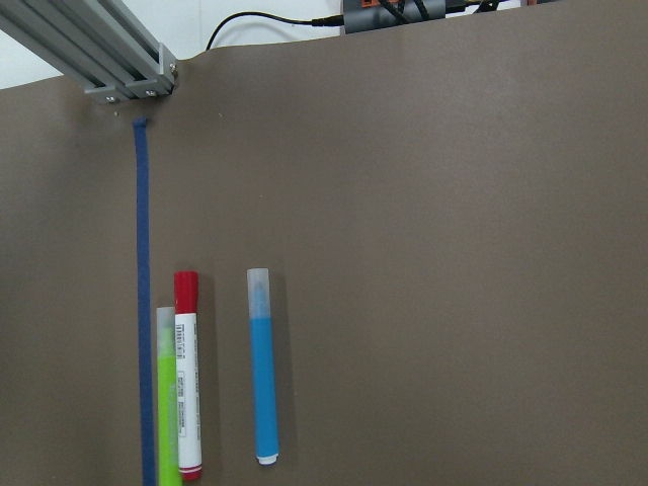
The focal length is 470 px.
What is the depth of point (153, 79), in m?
0.350
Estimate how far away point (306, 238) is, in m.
0.344
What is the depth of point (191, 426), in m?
0.327
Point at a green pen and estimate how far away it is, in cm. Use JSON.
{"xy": [167, 400], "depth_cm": 33.3}
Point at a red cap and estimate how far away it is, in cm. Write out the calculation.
Location: (185, 280)
Edges: (186, 271), (186, 313)
Span in pixels = 313 - 271 = 42 px
Physical span: about 3.0 cm
Depth = focal length * physical span / span in pixels = 470 * 3.0 / 42 = 33.6 cm
